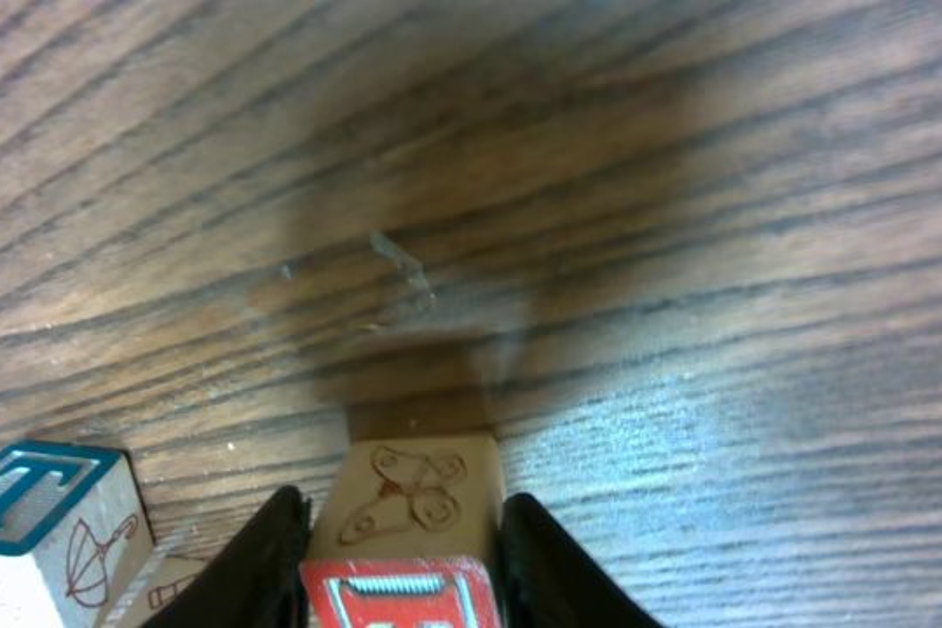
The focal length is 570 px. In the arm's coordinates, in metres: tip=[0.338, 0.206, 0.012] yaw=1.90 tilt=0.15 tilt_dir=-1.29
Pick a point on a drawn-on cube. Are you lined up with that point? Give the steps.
Drawn-on cube: pixel (25, 552)
Going straight down, the gripper lands at: (419, 519)
Offset right in the image ≈ -0.071 m
Offset up in the image ≈ -0.011 m
Image right, in the arm's axes = (cos(yaw), sin(yaw)) = (cos(1.90), sin(1.90)) = (-0.323, 0.946)
Image up, in the arm's axes = (-sin(yaw), cos(yaw)) = (-0.946, -0.323)
Move = offset right × image right + offset up × image up = -0.071 × (-0.323, 0.946) + (-0.011) × (-0.946, -0.323) = (0.033, -0.064) m
Goal = tip + move = (0.338, 0.206) + (0.033, -0.064) = (0.371, 0.142) m
Length of the move = √(0.033² + (-0.064)²) = 0.072 m
Lined up (within 0.02 m)? 0.072 ≥ 0.02, so no
